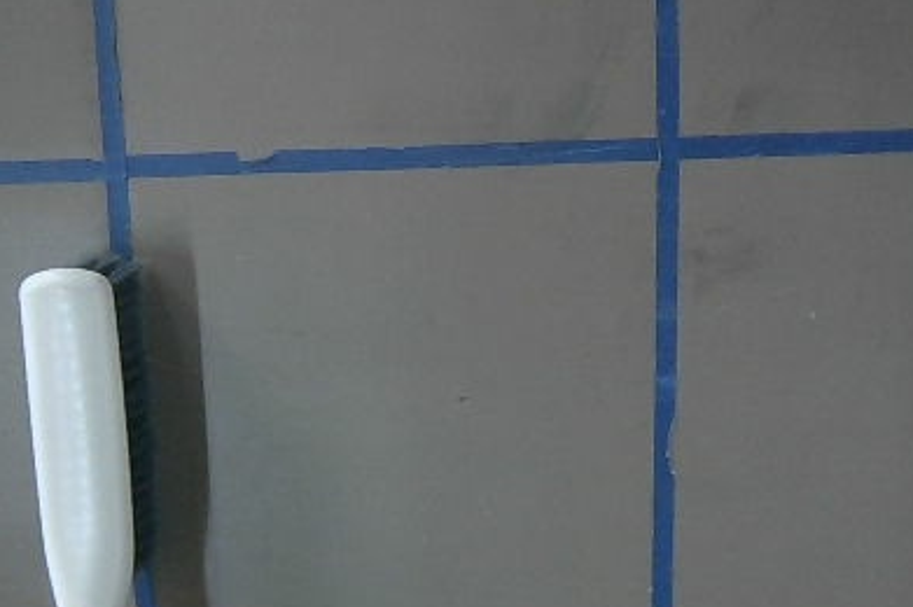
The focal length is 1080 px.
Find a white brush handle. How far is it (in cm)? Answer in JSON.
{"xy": [68, 316], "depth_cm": 43.1}
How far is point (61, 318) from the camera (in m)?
0.431
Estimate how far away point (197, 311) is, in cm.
48.8
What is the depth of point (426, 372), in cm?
49.2
